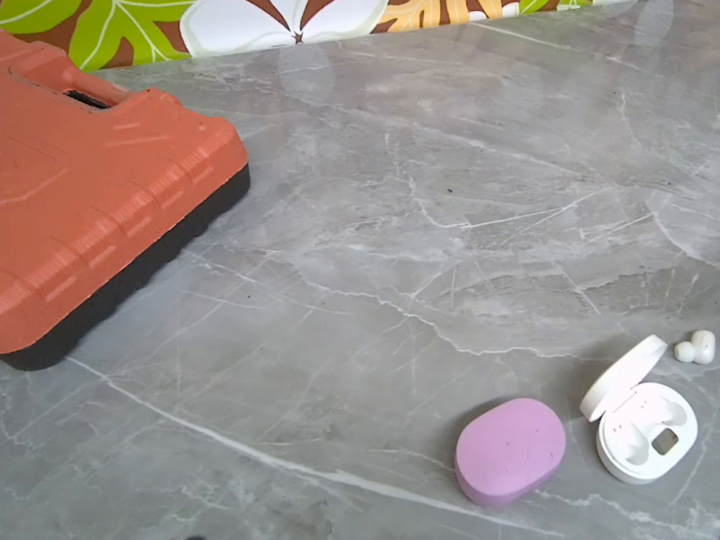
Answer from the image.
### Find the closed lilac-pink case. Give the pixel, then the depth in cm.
(510, 451), 23.9 centimetres

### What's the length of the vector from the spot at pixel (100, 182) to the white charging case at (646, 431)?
35.1 centimetres.

